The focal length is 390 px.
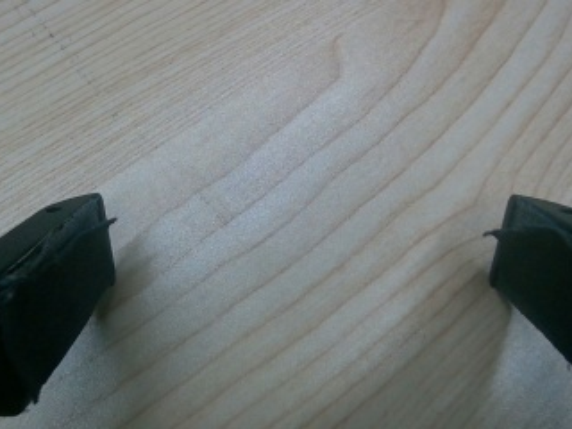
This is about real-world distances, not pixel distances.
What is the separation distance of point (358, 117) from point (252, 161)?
0.036 m

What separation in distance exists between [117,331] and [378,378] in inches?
2.60

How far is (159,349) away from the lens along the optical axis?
0.315 ft

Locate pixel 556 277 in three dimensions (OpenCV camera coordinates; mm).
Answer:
(50, 12, 73)

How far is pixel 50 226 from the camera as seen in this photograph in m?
0.069

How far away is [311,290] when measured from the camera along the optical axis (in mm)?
102

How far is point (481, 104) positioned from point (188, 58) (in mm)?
95

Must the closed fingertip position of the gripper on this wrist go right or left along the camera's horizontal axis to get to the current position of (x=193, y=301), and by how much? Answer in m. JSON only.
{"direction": "left", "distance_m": 0.030}

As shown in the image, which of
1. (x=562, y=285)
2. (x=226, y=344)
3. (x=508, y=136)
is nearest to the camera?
(x=562, y=285)

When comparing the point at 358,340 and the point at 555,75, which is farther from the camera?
the point at 555,75

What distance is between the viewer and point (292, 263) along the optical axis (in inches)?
4.10

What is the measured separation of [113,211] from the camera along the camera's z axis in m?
0.109

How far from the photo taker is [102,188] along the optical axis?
0.111 metres

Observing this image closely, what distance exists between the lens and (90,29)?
0.428 ft

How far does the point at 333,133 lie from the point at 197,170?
42 millimetres

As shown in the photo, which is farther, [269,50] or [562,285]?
[269,50]

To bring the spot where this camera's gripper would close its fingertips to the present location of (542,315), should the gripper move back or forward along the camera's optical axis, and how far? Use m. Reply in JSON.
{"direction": "back", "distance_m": 0.035}

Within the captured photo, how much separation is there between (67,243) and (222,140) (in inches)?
2.32

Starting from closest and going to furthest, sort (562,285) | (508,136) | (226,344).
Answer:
(562,285)
(226,344)
(508,136)

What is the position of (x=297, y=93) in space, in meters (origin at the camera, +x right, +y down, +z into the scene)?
(0.004, -0.038, 0.123)

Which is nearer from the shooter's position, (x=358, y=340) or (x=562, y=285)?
(x=562, y=285)

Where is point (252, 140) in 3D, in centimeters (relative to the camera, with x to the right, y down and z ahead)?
(-1.0, -2.2, 11.7)

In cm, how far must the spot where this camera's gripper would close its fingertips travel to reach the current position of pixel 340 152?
2.3

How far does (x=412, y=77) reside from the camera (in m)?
0.127

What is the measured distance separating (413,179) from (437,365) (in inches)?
1.98

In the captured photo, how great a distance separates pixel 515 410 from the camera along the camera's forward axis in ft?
0.306

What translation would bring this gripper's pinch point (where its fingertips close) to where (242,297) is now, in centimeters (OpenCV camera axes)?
(-1.7, 2.0, -1.1)
